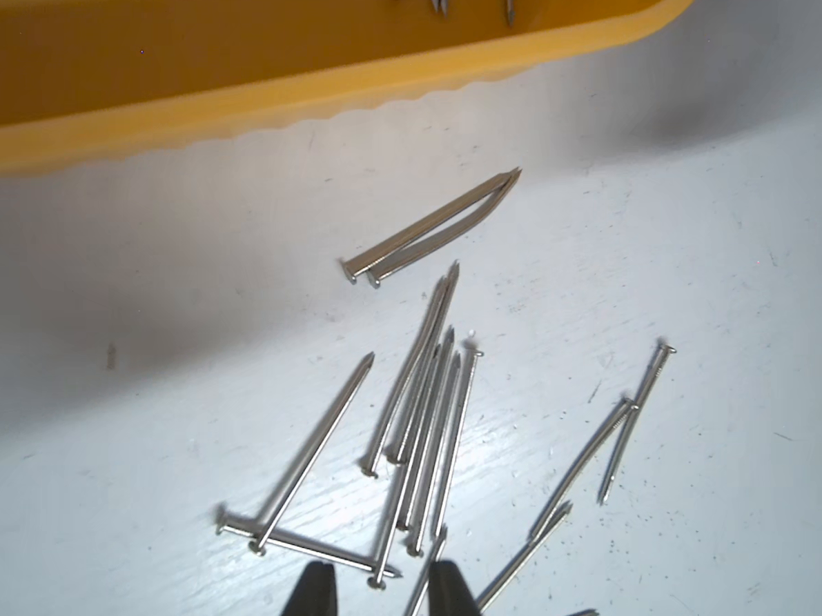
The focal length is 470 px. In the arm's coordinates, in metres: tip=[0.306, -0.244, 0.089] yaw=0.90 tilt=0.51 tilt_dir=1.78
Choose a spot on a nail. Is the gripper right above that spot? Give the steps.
Nail: pixel (259, 541)
Where the gripper would land: (318, 452)
Gap right in the image ≈ -0.021 m
Gap up in the image ≈ -0.026 m
Image right, in the arm's axes = (cos(yaw), sin(yaw)) = (cos(0.90), sin(0.90)) = (0.622, 0.783)
Image up, in the arm's axes = (-sin(yaw), cos(yaw)) = (-0.783, 0.622)
Move = gap right × image right + gap up × image up = -0.021 × (0.622, 0.783) + (-0.026) × (-0.783, 0.622) = (0.007, -0.033) m
New position = tip + move = (0.306, -0.244) + (0.007, -0.033) = (0.313, -0.277) m
Length of the move = √(0.007² + (-0.033)²) = 0.034 m
Lined up (within 0.02 m)? 0.034 ≥ 0.02, so no
